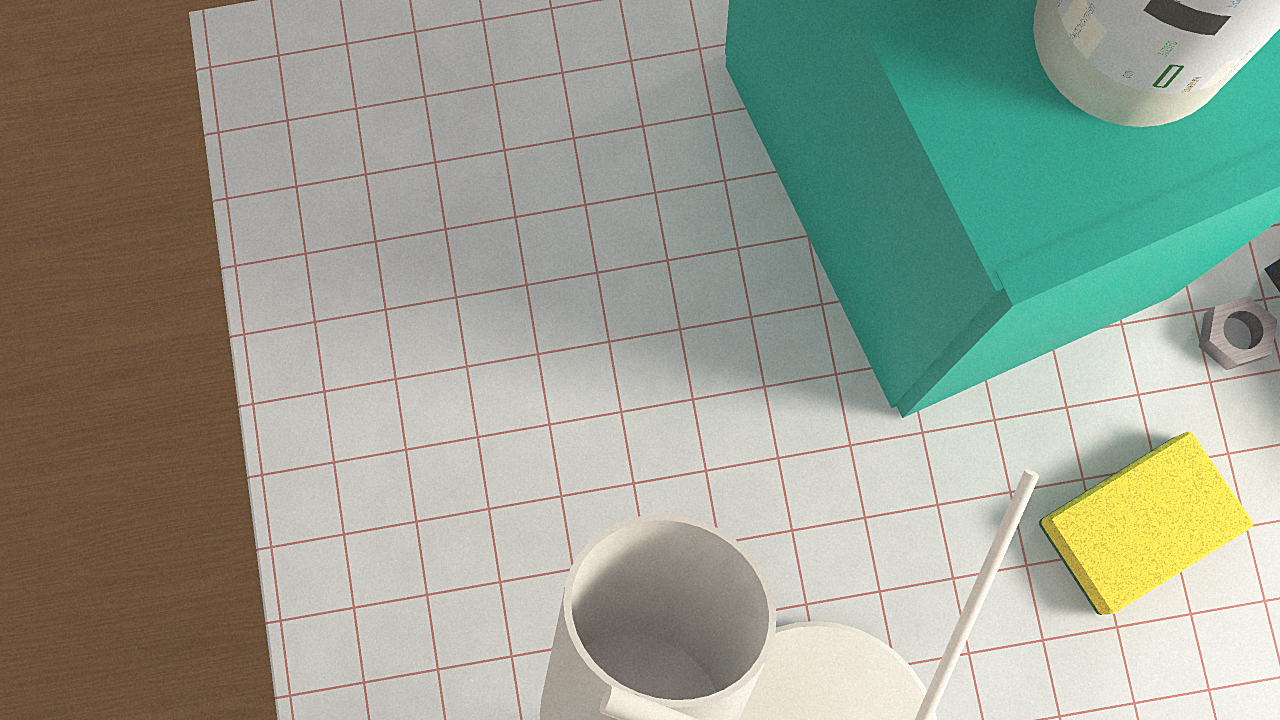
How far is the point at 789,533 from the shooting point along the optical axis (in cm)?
94.5

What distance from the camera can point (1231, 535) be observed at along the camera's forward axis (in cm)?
91.1

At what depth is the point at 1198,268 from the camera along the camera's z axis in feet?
2.80

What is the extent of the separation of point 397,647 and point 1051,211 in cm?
49.7

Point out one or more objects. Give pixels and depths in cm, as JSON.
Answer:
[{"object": "nut", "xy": [1256, 326], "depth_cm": 95.0}]

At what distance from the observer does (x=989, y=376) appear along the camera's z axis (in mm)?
941

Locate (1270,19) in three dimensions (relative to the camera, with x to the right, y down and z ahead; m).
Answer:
(0.227, -0.122, 0.548)

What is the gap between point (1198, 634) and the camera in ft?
3.04

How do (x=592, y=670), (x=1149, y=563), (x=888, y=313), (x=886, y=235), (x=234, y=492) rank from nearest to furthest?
1. (x=592, y=670)
2. (x=886, y=235)
3. (x=888, y=313)
4. (x=1149, y=563)
5. (x=234, y=492)

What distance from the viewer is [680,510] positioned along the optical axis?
0.95 metres

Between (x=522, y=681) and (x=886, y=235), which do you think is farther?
(x=522, y=681)

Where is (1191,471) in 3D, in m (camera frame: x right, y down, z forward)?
(0.333, 0.067, 0.919)

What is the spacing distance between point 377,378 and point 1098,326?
17.78 inches

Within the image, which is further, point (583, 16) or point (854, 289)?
point (583, 16)

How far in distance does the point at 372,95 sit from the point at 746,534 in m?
0.38

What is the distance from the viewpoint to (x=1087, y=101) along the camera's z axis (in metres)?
0.65

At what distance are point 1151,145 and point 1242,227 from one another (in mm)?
121

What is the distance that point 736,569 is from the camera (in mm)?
626
